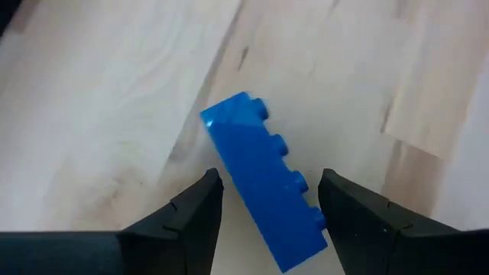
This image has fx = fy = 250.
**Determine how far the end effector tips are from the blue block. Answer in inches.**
1.1

